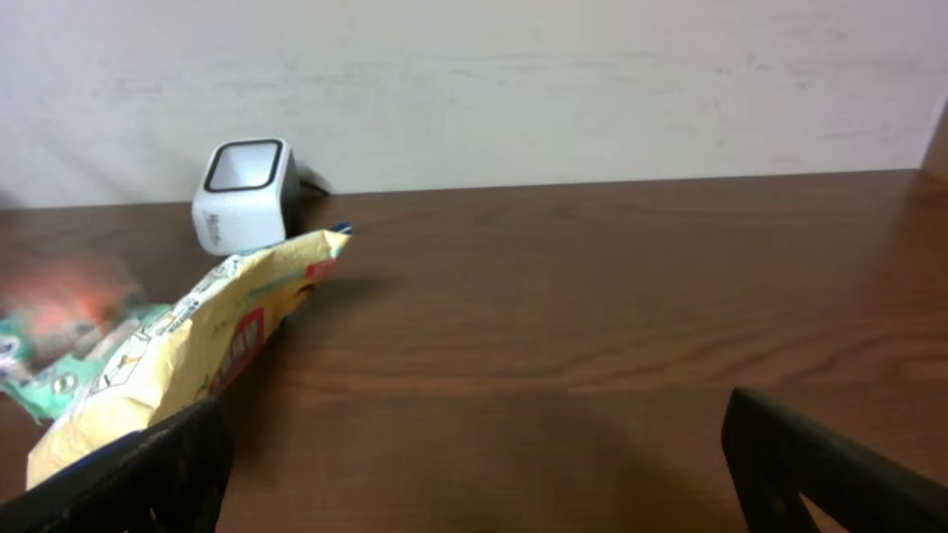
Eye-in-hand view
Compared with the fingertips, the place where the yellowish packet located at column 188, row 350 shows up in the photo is higher.
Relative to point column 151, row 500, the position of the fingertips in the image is higher.
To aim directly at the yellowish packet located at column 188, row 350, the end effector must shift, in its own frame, down.
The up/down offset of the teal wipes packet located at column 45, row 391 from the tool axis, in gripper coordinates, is 4.8 inches down.
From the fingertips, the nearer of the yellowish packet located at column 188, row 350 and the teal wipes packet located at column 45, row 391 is the yellowish packet.
